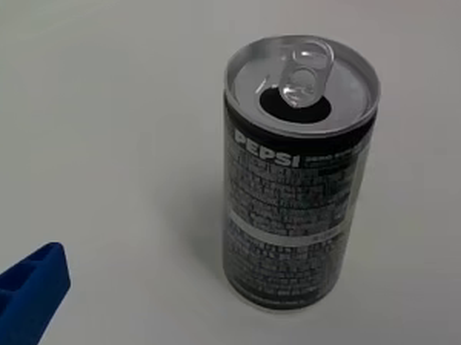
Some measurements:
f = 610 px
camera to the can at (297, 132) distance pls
Maybe 18.4 cm.
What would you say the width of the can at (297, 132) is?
Roughly 4.8 cm.
